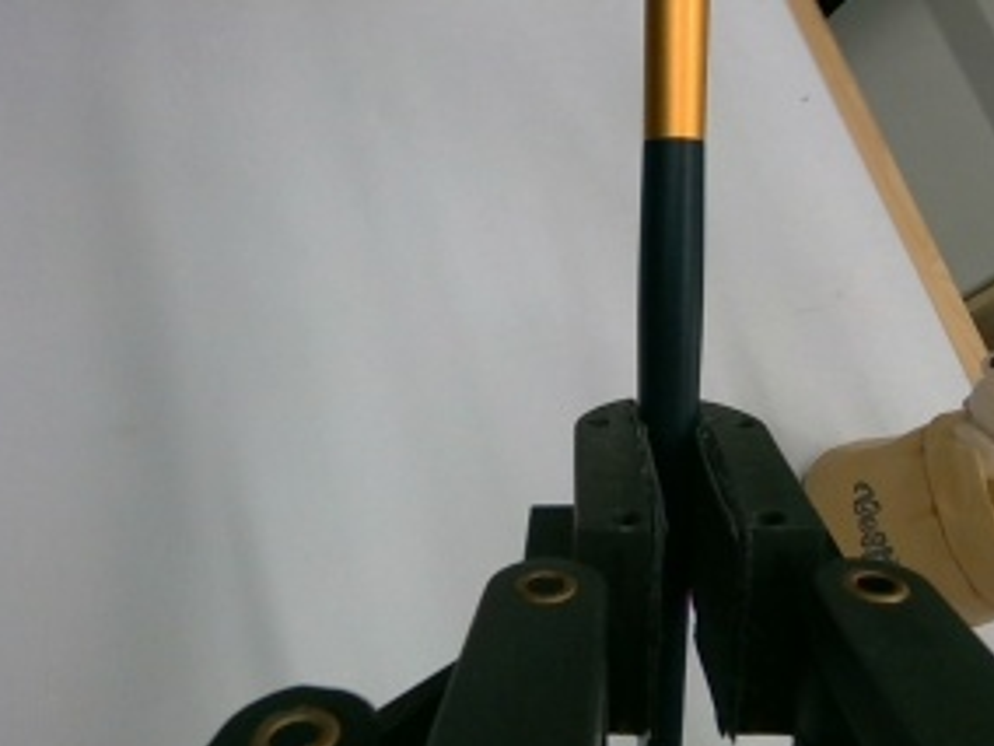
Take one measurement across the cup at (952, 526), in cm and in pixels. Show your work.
True span ≈ 7.2 cm
Edges: (921, 425), (983, 622)
Span in the image = √((983 − 921)² + (622 − 425)²) = 207 px
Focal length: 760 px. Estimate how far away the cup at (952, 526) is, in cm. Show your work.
Distance = focal length × true span ÷ span in the image = 760 × 7.2 ÷ 207 = 26.4 cm
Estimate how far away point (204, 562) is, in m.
0.181
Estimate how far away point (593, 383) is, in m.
0.277
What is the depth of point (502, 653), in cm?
6.1
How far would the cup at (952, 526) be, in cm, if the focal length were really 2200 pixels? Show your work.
Distance = focal length × true span ÷ span in the image = 2200 × 7.2 ÷ 207 = 76.5 cm
